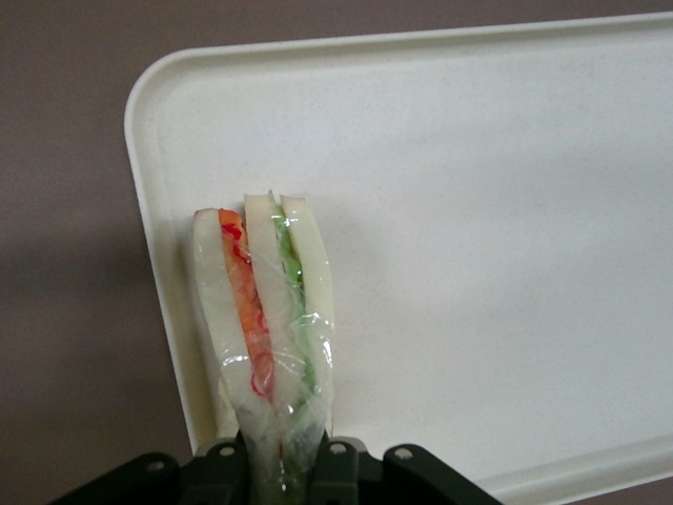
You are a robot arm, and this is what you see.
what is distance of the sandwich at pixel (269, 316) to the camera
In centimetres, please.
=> 12.6 cm
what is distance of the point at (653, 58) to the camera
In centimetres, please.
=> 21.7 cm
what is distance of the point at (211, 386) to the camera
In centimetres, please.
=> 20.6 cm
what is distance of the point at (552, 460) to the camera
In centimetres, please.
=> 24.7 cm
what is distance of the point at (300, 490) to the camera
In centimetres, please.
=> 10.8 cm
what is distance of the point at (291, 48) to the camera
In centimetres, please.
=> 18.7 cm
